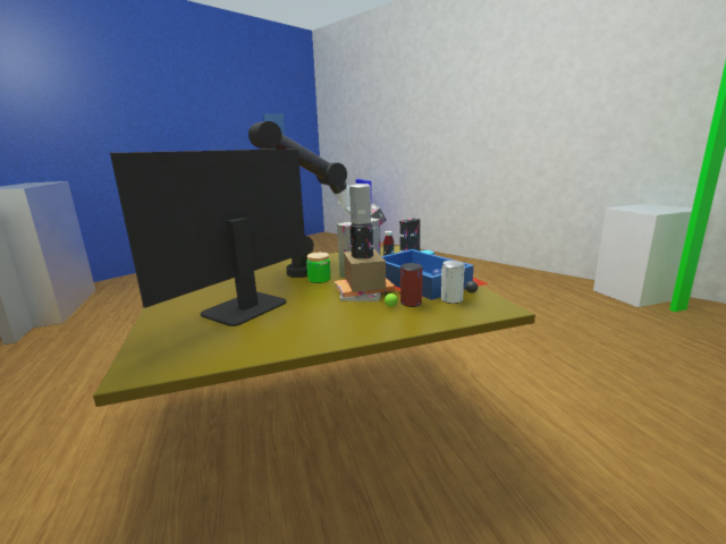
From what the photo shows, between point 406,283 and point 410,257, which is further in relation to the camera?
point 410,257

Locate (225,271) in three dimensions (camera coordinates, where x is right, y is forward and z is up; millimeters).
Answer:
(-397, 1116, 2)

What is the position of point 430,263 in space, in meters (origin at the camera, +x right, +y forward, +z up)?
(0.254, 1.460, 0.032)

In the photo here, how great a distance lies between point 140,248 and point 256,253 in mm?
354

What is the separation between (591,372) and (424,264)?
1.129 m

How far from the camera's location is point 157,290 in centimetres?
95.6

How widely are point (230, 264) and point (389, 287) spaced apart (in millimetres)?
501

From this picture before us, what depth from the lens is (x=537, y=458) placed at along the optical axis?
1.407m

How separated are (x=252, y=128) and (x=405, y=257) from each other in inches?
28.35

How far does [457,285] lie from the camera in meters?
1.166

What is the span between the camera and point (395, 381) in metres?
1.901

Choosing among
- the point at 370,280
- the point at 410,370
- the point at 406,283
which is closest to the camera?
the point at 406,283

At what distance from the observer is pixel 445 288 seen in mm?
1182

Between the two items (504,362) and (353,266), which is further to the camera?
(504,362)

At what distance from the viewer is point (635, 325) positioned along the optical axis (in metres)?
2.393

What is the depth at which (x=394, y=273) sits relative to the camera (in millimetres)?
1347

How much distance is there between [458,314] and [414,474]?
2.107 ft

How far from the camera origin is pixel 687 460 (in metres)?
1.376

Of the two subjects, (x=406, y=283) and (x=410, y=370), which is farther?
(x=410, y=370)

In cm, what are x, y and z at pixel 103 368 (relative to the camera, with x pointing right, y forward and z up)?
(-140.4, 209.9, -52.5)

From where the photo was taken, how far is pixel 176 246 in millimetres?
982

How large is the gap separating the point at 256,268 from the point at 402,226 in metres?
0.673

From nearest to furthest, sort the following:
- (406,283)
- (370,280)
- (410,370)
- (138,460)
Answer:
(406,283) → (370,280) → (138,460) → (410,370)
